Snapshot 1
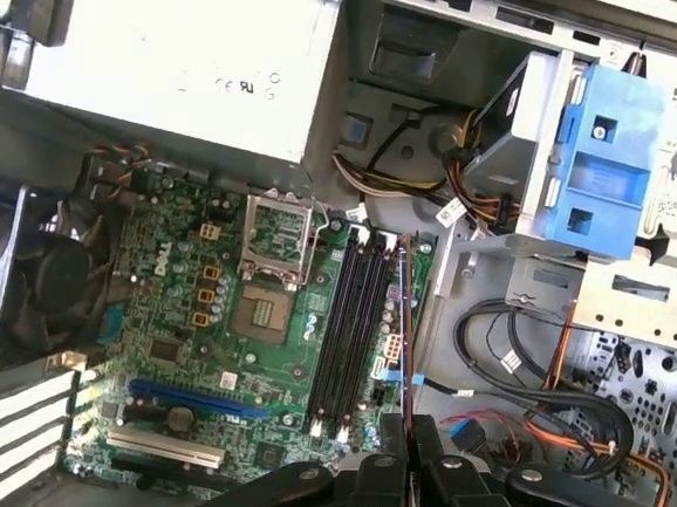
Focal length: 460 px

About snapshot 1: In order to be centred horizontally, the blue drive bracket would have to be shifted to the left.
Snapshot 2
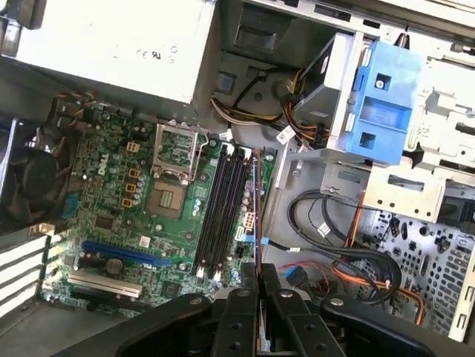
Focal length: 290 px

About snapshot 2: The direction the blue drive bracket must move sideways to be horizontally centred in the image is left.
